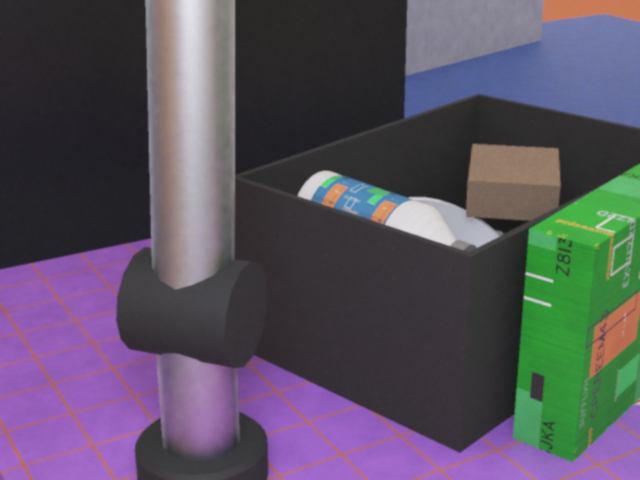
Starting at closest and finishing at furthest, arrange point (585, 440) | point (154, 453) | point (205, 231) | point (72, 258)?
point (205, 231) → point (154, 453) → point (585, 440) → point (72, 258)

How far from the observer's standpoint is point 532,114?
114.7 centimetres

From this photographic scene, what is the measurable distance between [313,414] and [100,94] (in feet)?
2.271

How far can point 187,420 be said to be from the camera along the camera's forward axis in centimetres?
76.1

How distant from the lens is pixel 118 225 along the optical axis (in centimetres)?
150.2

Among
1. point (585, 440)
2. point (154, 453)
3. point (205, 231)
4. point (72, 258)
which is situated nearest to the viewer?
point (205, 231)

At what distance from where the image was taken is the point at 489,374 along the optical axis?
844mm

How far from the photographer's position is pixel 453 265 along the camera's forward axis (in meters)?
0.790

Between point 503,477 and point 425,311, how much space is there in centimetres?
14.0

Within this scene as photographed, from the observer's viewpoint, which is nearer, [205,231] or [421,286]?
[205,231]

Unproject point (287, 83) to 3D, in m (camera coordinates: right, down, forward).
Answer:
(-0.048, -0.230, 1.560)

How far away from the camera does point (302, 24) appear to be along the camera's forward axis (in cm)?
153.9

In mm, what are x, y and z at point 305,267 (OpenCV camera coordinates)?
(-12, 23, 904)

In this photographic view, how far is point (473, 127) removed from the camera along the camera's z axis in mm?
1195

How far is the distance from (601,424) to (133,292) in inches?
15.50

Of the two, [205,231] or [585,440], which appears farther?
[585,440]

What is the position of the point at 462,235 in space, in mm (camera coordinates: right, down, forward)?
(139, -4, 1038)

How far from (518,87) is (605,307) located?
187.01 inches

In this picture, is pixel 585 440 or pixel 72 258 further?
pixel 72 258

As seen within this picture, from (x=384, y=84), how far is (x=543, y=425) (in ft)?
2.956

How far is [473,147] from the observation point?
1069 millimetres

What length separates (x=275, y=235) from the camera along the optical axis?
0.919 m

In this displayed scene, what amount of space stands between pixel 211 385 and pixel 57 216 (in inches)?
30.17
